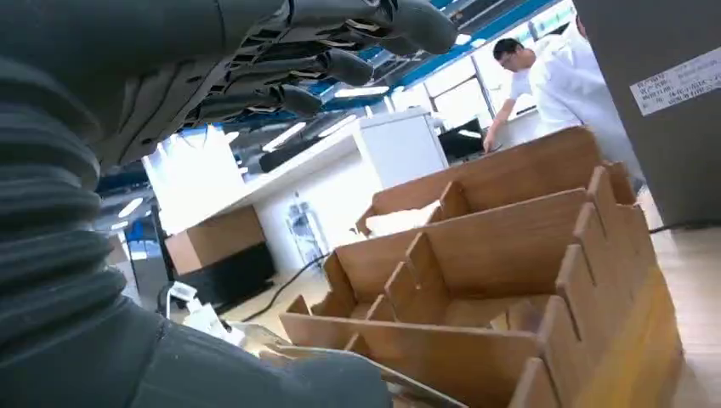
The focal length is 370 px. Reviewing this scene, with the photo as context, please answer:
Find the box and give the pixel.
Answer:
(510, 256)

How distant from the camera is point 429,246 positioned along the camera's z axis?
0.230 meters
